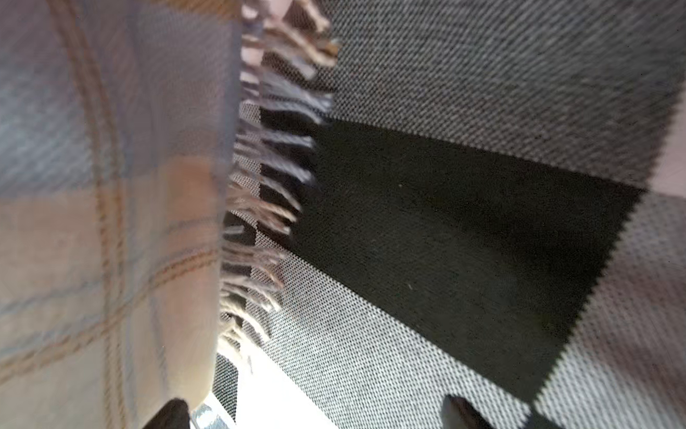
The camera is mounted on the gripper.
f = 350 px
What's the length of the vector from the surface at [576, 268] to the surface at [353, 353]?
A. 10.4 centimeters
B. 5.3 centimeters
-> A.
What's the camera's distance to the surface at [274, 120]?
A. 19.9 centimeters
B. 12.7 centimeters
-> A.
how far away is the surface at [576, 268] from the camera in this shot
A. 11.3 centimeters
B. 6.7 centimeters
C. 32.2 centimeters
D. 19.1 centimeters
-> A.
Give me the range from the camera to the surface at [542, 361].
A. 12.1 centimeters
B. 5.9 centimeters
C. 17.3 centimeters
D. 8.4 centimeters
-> A.
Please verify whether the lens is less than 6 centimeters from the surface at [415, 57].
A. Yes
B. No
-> B.
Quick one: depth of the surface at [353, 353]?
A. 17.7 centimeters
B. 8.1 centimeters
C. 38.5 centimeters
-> A.
